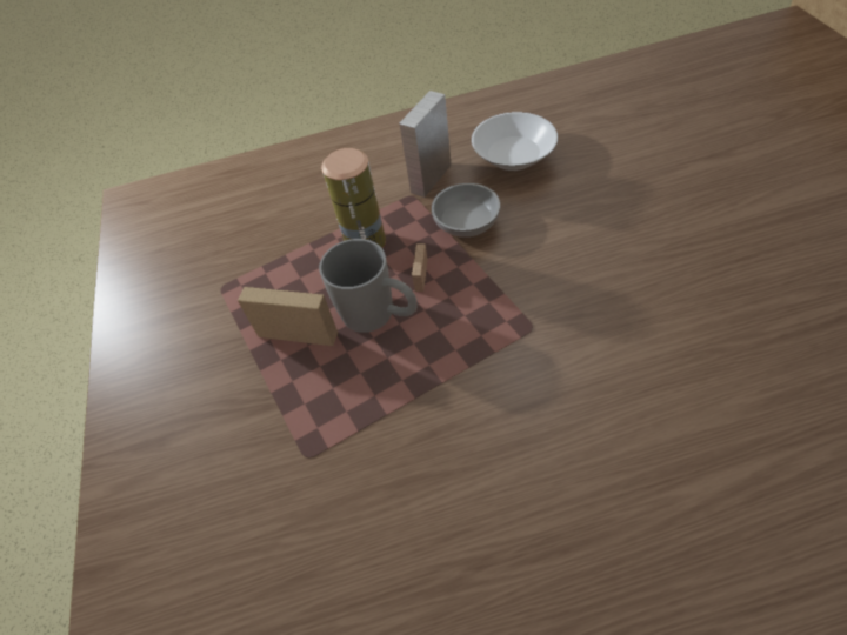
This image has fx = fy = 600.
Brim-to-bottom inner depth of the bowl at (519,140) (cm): 2.5 centimeters
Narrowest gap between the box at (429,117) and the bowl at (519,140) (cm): 3.1 centimeters
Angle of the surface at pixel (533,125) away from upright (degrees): 39 degrees
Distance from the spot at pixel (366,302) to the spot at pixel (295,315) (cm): 7.8 centimeters
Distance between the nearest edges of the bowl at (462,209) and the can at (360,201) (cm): 6.4 centimeters
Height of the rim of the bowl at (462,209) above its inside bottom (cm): 2.0 centimeters
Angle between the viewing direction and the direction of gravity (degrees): 38 degrees
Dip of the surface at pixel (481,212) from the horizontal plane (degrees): 1 degree
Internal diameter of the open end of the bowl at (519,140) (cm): 11.3 centimeters
